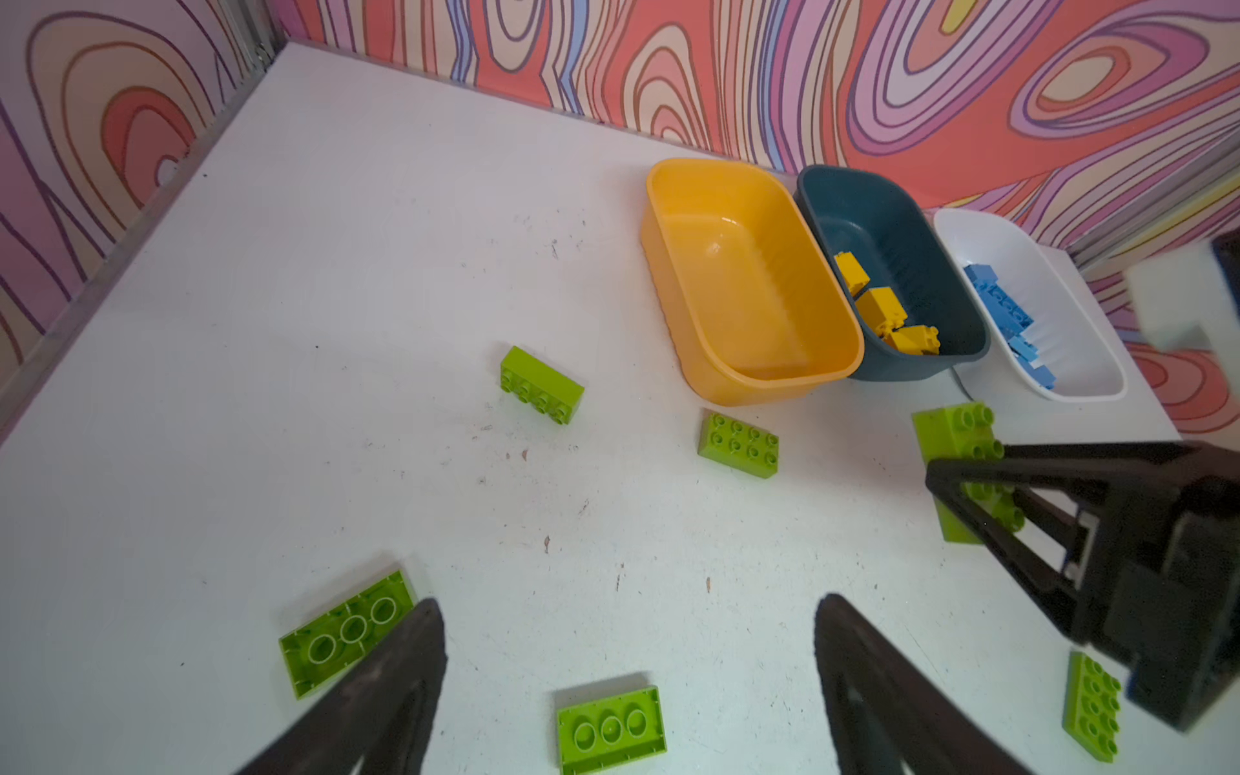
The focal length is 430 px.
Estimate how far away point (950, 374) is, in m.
0.491
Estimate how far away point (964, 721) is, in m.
0.062
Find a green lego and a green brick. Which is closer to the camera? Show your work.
Green lego: pixel (609, 730), depth ≈ 26.1 cm
Green brick: pixel (531, 380), depth ≈ 32.6 cm
Compare the depths: 26.1 < 32.6
Closer: green lego
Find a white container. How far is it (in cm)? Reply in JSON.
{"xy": [983, 237], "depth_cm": 56.5}
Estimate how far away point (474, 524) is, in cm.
30.2
